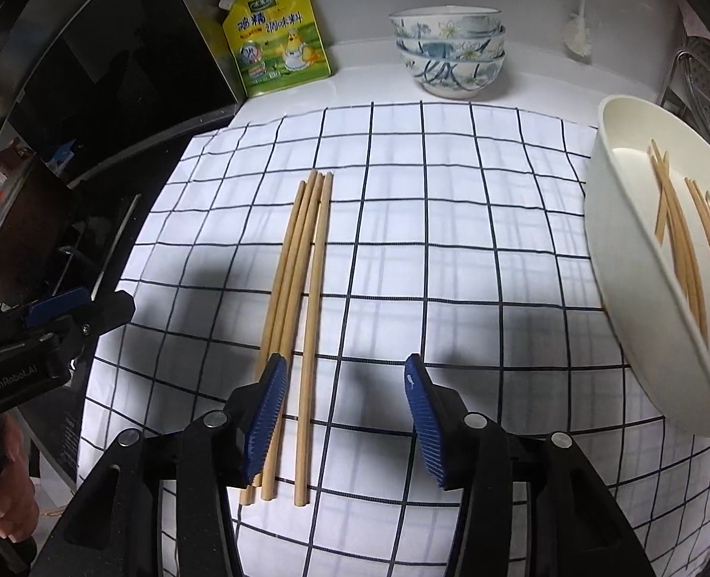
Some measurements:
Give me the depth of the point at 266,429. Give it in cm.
8.2 centimeters

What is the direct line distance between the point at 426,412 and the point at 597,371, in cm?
14.0 centimeters

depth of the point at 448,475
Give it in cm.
6.3 centimeters

